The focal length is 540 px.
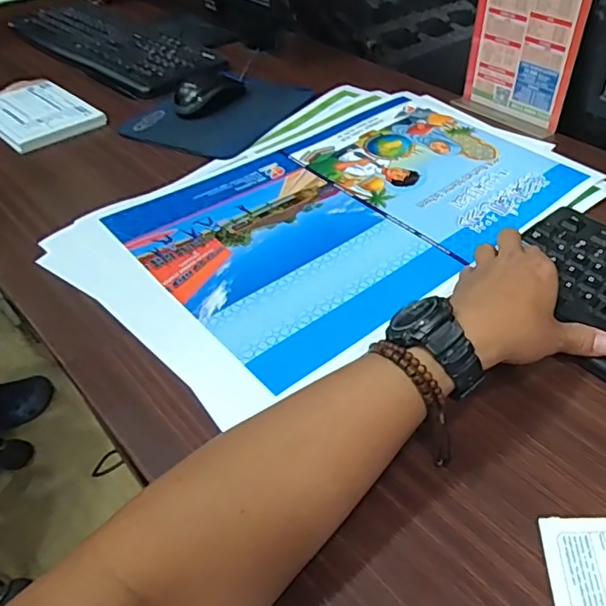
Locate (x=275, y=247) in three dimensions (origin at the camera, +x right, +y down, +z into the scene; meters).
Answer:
(-0.022, -0.053, 0.534)

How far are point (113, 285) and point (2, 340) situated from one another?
128.4 cm

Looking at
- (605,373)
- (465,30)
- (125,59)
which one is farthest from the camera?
(125,59)

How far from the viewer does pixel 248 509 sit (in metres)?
0.28

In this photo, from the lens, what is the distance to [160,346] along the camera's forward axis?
46.2 centimetres

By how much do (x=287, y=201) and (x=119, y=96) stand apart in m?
0.36

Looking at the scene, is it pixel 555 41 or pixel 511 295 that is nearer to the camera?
pixel 511 295

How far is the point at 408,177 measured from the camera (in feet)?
1.99

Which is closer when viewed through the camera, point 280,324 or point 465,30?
point 280,324

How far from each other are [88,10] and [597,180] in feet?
3.49

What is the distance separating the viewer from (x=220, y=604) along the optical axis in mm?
278

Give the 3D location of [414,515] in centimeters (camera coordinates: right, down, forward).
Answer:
(7.0, 13.1, 32.8)

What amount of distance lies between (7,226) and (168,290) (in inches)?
14.45

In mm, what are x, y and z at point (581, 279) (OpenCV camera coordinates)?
(237, -20, 429)

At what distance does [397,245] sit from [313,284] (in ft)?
0.31

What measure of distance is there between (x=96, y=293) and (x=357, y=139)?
0.36 metres

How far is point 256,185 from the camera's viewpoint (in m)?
0.62

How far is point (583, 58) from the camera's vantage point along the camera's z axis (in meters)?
0.60

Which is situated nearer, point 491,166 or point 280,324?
point 280,324

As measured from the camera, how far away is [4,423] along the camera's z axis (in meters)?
1.36

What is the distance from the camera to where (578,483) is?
0.32 meters

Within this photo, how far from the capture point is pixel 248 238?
0.55 meters

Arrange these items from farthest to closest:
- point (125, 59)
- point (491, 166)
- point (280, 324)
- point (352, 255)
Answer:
1. point (125, 59)
2. point (491, 166)
3. point (352, 255)
4. point (280, 324)
